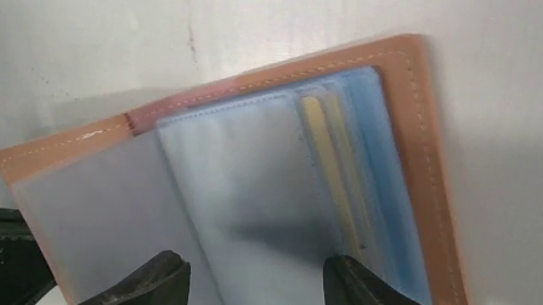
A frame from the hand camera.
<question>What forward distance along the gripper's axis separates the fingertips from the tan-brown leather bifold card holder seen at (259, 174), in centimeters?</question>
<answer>That'd be 2.3 centimeters.</answer>
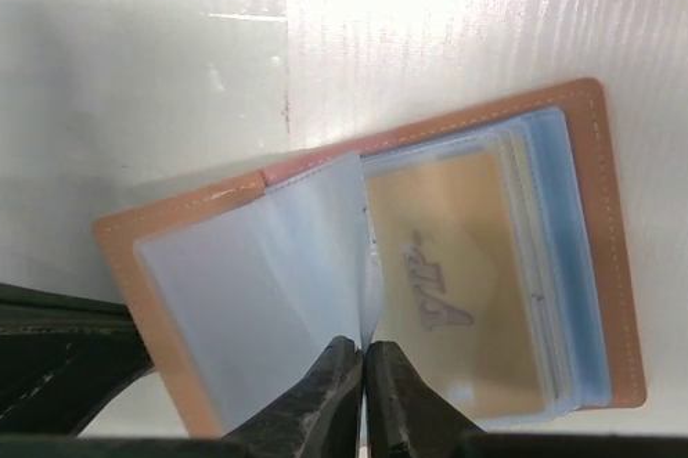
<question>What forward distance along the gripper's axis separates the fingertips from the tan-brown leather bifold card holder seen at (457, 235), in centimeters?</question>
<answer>That'd be 3.8 centimeters.</answer>
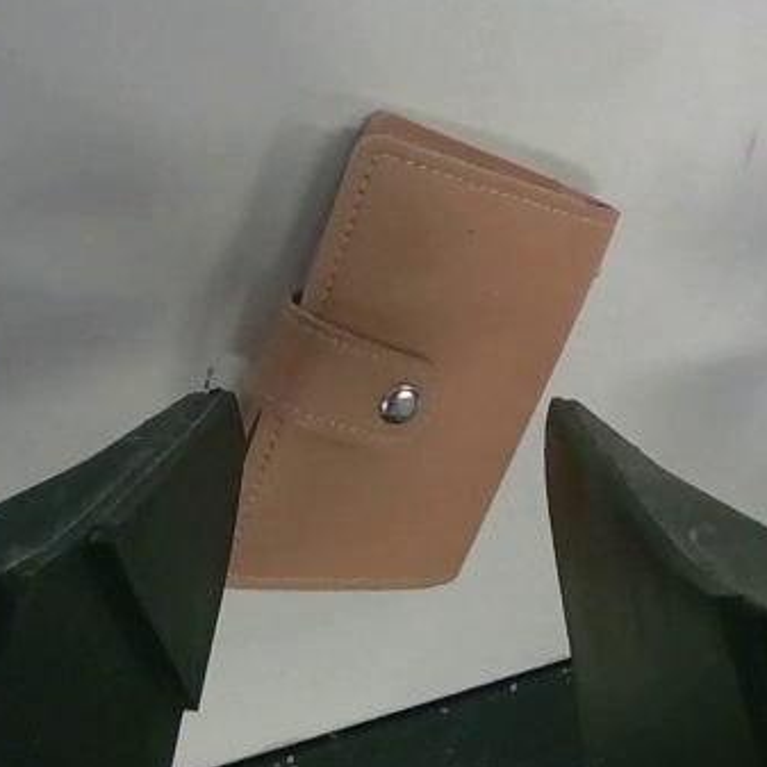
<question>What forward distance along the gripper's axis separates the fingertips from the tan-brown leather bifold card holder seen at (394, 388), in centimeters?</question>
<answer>That'd be 2.7 centimeters.</answer>
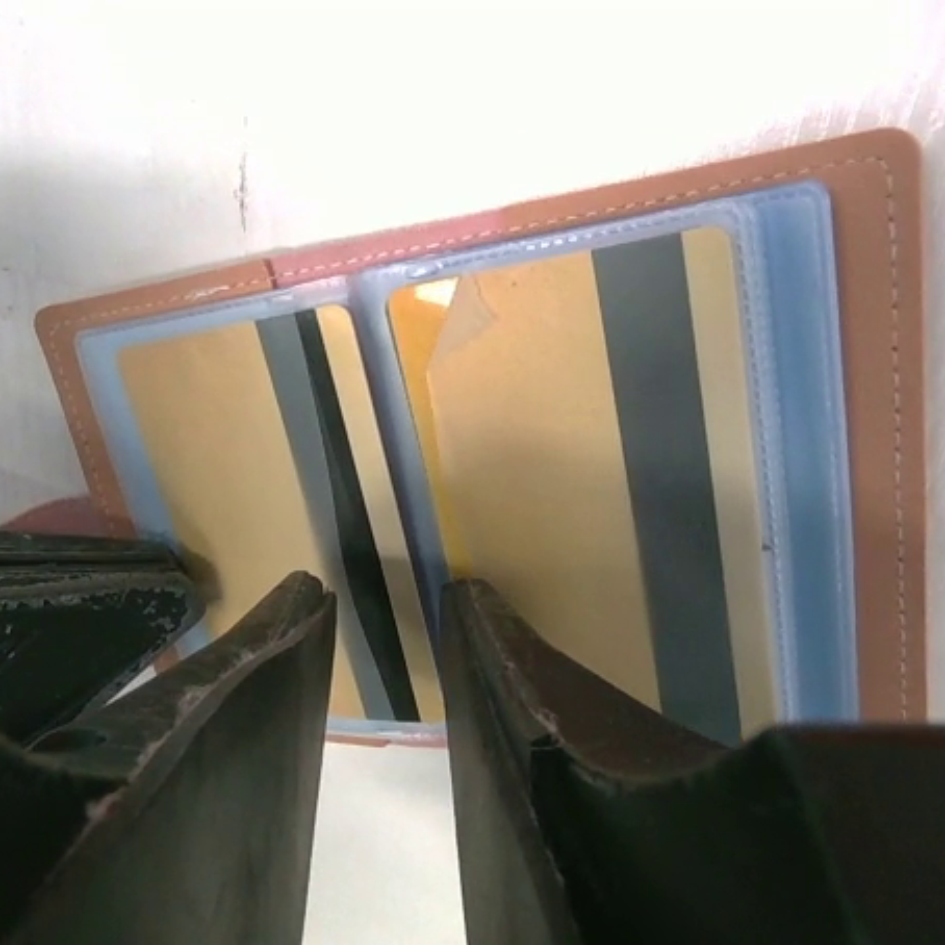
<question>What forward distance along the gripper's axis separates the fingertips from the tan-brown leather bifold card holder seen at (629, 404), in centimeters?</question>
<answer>That'd be 1.3 centimeters.</answer>
